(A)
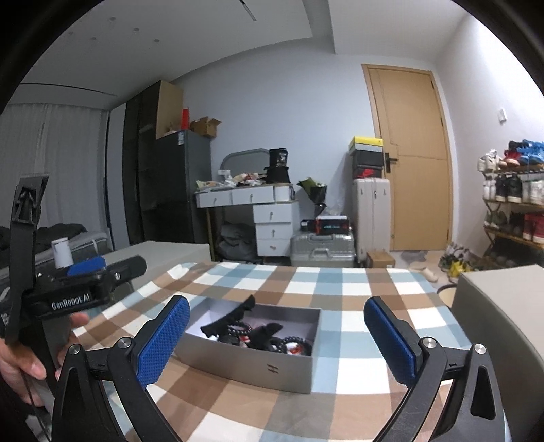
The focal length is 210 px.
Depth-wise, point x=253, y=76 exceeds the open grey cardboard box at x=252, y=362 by 1784 mm.
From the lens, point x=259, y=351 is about 187 mm away.
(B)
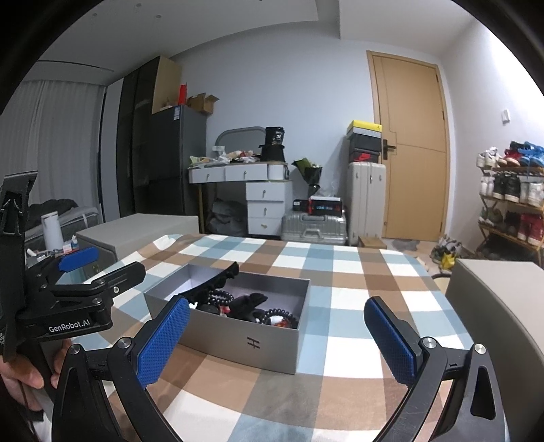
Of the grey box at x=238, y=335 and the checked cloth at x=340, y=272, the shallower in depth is the grey box.
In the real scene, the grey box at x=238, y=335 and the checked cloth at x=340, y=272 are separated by 278 mm, point to point.
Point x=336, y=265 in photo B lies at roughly 433 mm from the camera.
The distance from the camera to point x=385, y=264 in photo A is 1321 mm.
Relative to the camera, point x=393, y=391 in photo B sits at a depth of 139 mm.
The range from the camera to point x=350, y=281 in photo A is 479 mm.
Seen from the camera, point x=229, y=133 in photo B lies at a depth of 2052 mm.
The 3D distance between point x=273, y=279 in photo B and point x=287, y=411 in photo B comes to 161 mm.
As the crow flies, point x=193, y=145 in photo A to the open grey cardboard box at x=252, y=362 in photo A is 2236 mm.
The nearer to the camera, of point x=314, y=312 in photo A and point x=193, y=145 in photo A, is point x=314, y=312 in photo A.
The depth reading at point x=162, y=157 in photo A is 1939 mm.
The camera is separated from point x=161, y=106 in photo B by 1872 mm.
